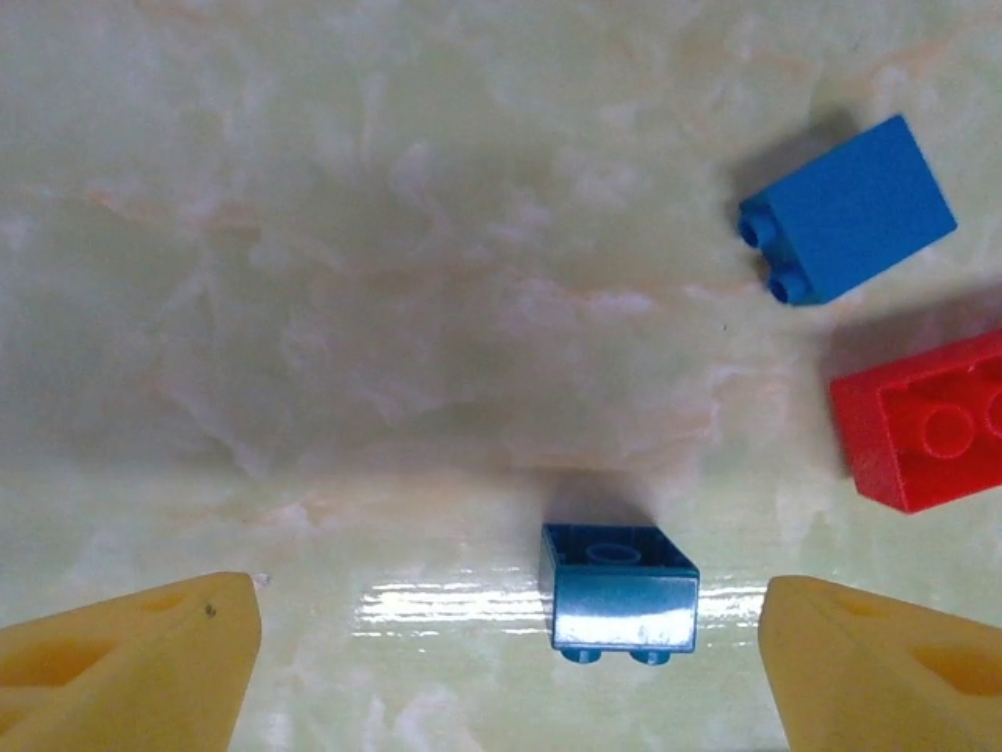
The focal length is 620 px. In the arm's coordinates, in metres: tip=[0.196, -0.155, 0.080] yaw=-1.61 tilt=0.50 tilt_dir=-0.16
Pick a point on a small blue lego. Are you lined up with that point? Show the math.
Small blue lego: at (622, 592)
Going straight down, the gripper lands at: (492, 483)
Offset right in the picture: about 0.027 m
Offset up in the picture: about -0.018 m
Picture right, in the arm's axes = (cos(yaw), sin(yaw)) = (cos(-1.61), sin(-1.61)) = (-0.039, -0.999)
Picture up, in the arm's axes = (-sin(yaw), cos(yaw)) = (0.999, -0.039)
Move = offset right * picture right + offset up * picture up = 0.027 * (-0.039, -0.999) + (-0.018) * (0.999, -0.039) = (-0.019, -0.026) m
Target = tip + move = (0.196, -0.155) + (-0.019, -0.026) = (0.177, -0.181) m
Distance to move = sqrt((-0.019)^2 + (-0.026)^2) = 0.032 m
Lined up (within 0.02 m)? 0.032 >= 0.02, so no
